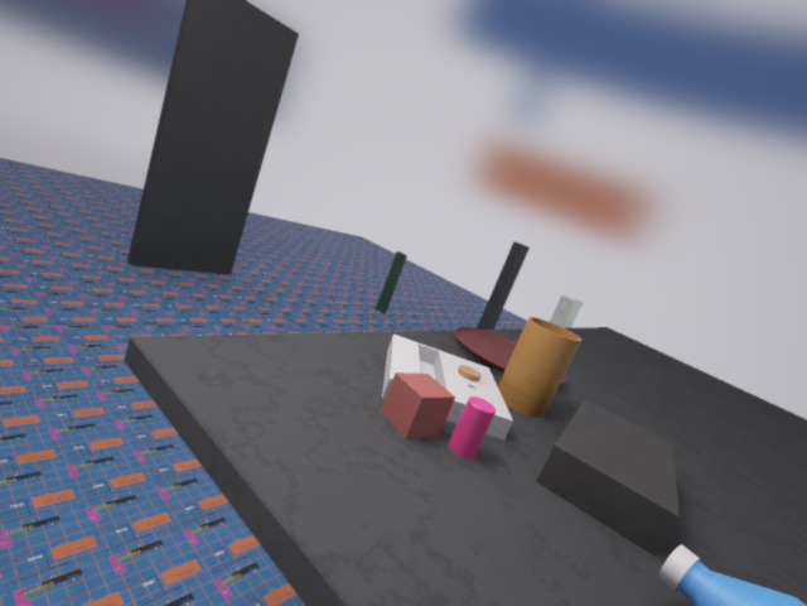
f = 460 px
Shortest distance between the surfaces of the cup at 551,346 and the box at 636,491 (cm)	3.5 cm
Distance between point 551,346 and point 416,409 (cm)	24.1 cm
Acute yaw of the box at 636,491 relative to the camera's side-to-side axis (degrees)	59°
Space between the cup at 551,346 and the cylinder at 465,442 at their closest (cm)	16.4 cm
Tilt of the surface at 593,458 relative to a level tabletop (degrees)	1°
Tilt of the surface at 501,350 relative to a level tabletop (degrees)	1°
